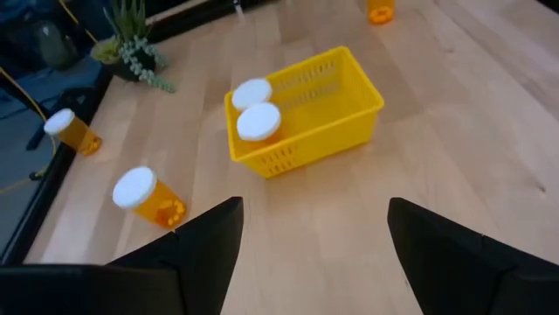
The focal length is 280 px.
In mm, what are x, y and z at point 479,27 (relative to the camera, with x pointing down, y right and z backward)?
(-170, 255, -360)

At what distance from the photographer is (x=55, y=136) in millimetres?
428

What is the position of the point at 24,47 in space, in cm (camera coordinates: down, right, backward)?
(-118.9, -273.4, -297.3)

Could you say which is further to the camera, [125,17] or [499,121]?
[125,17]

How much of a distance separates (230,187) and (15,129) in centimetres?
327.1

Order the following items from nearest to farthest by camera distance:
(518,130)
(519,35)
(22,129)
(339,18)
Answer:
(518,130)
(519,35)
(339,18)
(22,129)

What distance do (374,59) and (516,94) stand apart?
0.168 meters

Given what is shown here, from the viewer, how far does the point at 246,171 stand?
0.336 meters

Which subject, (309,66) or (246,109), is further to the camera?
(309,66)

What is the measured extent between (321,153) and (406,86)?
14.3 centimetres

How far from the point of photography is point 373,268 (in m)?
0.219

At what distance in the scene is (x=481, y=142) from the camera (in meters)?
0.255

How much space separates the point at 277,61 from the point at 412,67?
0.670 ft

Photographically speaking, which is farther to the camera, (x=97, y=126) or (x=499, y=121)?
(x=97, y=126)

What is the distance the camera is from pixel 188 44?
601 millimetres

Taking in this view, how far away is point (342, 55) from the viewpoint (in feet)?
1.068

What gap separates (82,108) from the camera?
54.3 cm

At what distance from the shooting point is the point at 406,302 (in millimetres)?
200

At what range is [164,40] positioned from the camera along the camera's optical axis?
65.4cm

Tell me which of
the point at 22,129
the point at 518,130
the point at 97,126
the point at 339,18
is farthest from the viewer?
the point at 22,129

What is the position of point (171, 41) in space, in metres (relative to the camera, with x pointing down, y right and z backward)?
(-0.269, -0.251, -0.638)

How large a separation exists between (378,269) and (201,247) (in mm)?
186

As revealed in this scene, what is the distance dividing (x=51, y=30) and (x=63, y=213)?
3351mm
